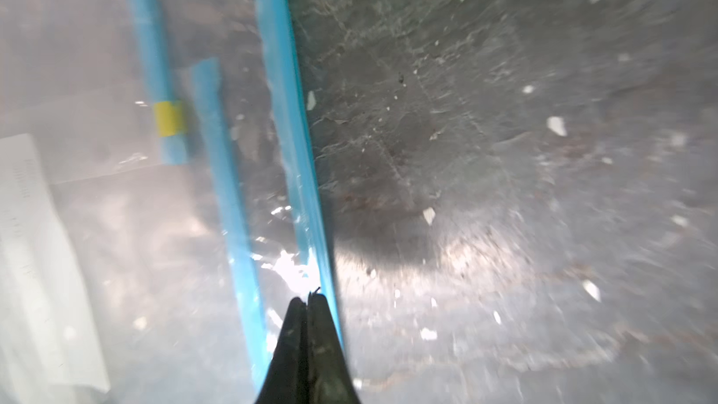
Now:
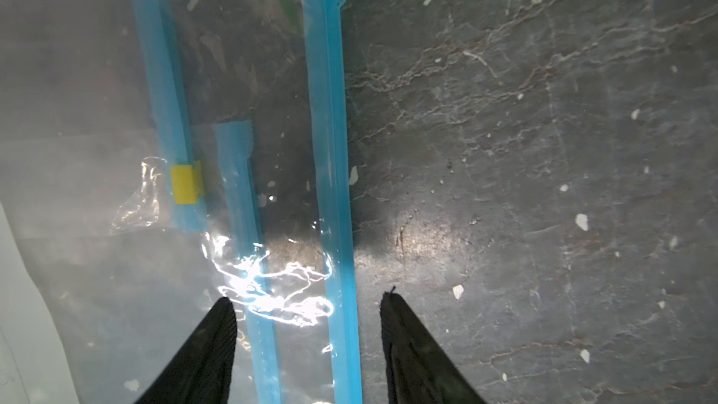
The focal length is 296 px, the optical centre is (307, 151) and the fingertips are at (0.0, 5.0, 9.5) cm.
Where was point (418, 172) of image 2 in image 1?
[371, 90]
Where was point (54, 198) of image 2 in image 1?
[76, 145]
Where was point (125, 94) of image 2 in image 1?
[124, 51]
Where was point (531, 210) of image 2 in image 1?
[496, 118]
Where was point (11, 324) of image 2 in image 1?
[49, 264]
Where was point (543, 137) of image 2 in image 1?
[494, 37]
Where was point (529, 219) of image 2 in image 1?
[494, 128]
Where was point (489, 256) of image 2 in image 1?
[457, 174]
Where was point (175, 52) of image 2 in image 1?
[156, 9]
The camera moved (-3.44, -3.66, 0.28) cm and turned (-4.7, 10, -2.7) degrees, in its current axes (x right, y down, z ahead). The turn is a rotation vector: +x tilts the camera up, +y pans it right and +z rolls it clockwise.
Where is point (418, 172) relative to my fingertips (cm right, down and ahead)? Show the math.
Same point in image 1: (371, 90)
Lens distortion: small
With the camera's turn undone = (371, 90) rotated by (4.7, -10, 2.7) degrees = (322, 68)
Disparity in y = 68 - 172 = -104 px
Pixels from centre = 68 - 151 = -83 px
Depth = (focal length · move down - pixels from centre · move ahead) / disparity = (296 · (-3.66) - (-83) · 0.28) / (-104) = (-1083.36 - (-23.24)) / (-104) = -1060.12 / (-104) = 10.2 cm
Right of the camera = (x - centre x) · depth / focal length = (418 - 307) · 10.2 / 296 = 3.8 cm
Down from the camera = (y - centre y) · depth / focal length = (172 - 151) · 10.2 / 296 = 0.7 cm
Offset = (right, down, depth) - fingertips = (3.8, 0.7, 10.2) - (0.0, 5.0, 9.5) = (3.8, -4.3, 0.7) cm
Is that point where the fingertips would close? no
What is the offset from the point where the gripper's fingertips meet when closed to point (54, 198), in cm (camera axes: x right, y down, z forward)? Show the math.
Same point in image 1: (76, 145)
Lens distortion: small
With the camera's turn undone = (76, 145) rotated by (4.7, -10, 2.7) degrees = (-22, 103)
Disparity in y = 103 - 198 = -95 px
Pixels from centre = 103 - 151 = -48 px
Depth = (focal length · move down - pixels from centre · move ahead) / disparity = (296 · (-3.66) - (-48) · 0.28) / (-95) = (-1083.36 - (-13.44)) / (-95) = -1069.92 / (-95) = 11.3 cm
Right of the camera = (x - centre x) · depth / focal length = (54 - 307) · 11.3 / 296 = -9.7 cm
Down from the camera = (y - centre y) · depth / focal length = (198 - 151) · 11.3 / 296 = 1.8 cm
Offset = (right, down, depth) - fingertips = (-9.7, 1.8, 11.3) - (0.0, 5.0, 9.5) = (-9.7, -3.2, 1.8) cm
Is that point where the fingertips would close? no
